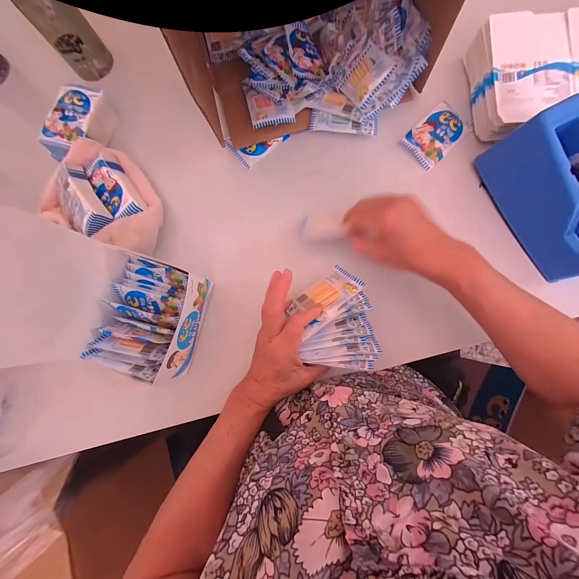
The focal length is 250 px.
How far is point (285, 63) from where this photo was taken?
36.8 cm

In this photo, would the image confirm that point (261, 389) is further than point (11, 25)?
No

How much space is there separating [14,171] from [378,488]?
1.924 ft

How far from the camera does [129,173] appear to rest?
0.37 metres

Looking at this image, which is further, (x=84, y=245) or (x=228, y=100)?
(x=228, y=100)

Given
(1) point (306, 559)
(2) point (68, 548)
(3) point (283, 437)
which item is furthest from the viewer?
(2) point (68, 548)

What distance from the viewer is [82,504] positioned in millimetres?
369

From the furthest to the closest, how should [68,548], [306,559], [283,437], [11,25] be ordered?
[11,25]
[68,548]
[283,437]
[306,559]

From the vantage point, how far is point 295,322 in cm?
28.3

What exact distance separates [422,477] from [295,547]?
0.343 ft

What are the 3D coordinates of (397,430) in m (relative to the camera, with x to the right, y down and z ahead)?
(0.098, 0.128, 0.225)

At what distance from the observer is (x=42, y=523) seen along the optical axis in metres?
0.31

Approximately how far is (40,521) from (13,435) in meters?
0.12

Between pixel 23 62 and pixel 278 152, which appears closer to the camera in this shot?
pixel 278 152

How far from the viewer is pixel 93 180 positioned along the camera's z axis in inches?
13.91

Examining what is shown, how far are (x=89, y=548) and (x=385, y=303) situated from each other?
56.2 cm

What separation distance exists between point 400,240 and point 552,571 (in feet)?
0.79

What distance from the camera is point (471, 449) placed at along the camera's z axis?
0.20m

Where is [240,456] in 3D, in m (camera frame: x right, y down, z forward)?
(-0.057, 0.194, 0.287)

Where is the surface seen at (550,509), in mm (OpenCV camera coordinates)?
(166, 140, 157)

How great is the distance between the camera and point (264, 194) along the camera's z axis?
395 mm

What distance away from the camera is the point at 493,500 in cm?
16.0

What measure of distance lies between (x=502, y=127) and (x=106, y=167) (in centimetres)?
54.7
